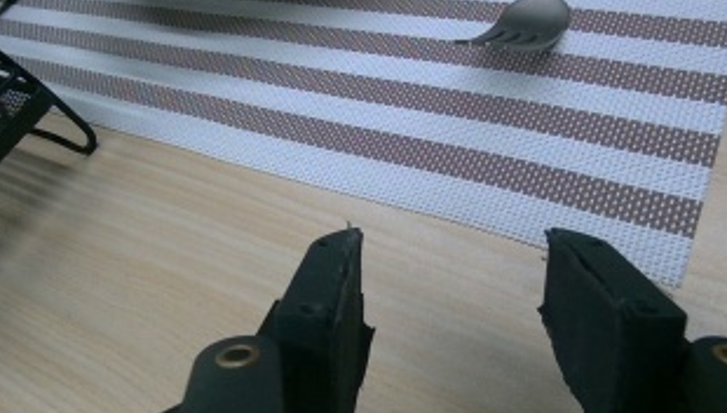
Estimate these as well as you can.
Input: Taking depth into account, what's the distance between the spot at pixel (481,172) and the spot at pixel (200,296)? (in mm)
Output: Looks like 94 millimetres.
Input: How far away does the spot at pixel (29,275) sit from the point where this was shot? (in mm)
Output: Roughly 188 millimetres from the viewpoint.
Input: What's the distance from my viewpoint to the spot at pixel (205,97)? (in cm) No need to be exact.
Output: It's roughly 21 centimetres from the lens.
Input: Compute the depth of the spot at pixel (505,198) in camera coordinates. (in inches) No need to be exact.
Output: Its depth is about 6 inches.
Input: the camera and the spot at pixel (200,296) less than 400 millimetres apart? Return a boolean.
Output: true
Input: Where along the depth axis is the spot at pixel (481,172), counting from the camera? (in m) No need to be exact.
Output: Depth: 0.15 metres.
